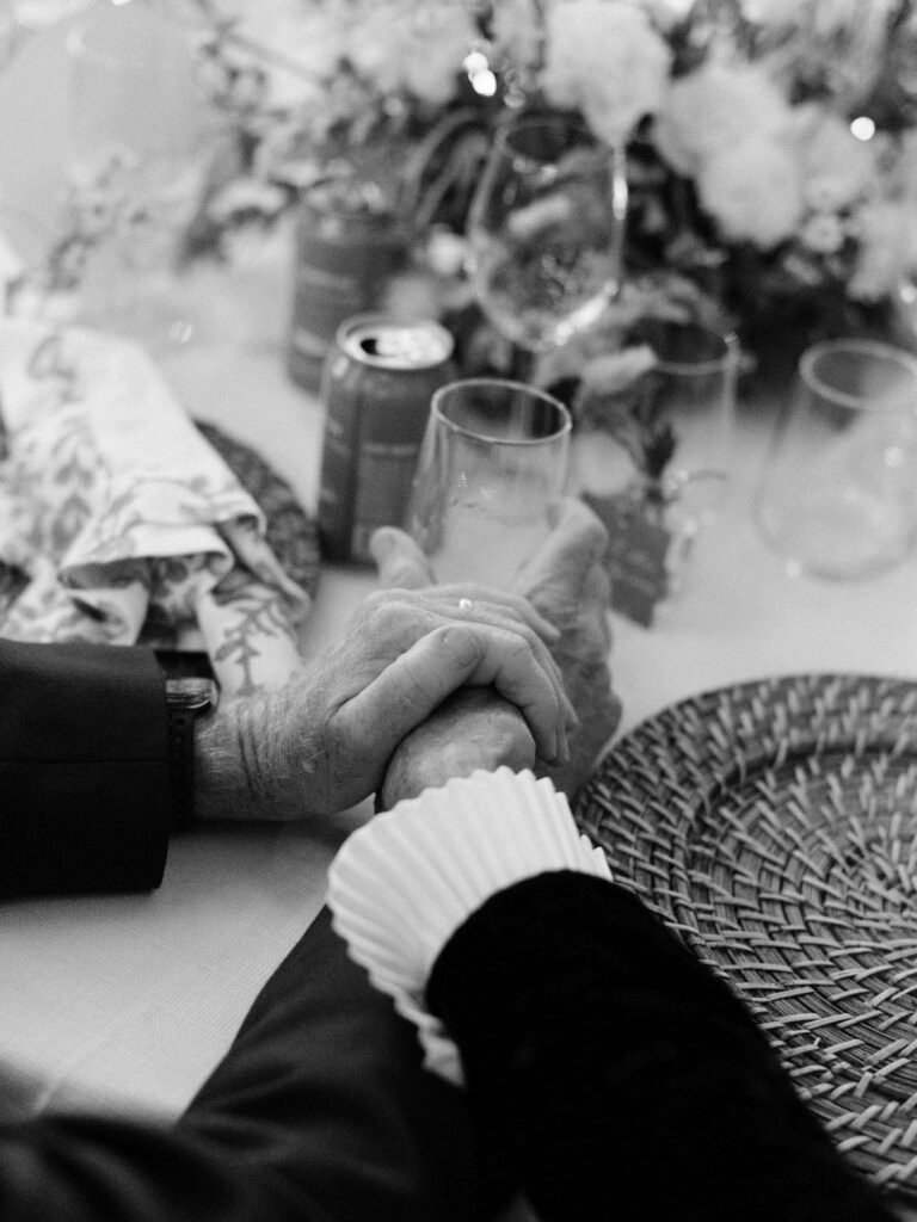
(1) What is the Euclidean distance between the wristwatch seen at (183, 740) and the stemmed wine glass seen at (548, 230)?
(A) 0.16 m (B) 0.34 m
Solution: (B) 0.34 m
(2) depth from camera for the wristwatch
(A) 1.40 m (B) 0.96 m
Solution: (B) 0.96 m
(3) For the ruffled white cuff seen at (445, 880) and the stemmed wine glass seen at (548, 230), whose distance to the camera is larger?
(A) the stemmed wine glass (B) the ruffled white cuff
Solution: (A) the stemmed wine glass
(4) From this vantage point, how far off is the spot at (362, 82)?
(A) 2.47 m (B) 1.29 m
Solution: (B) 1.29 m
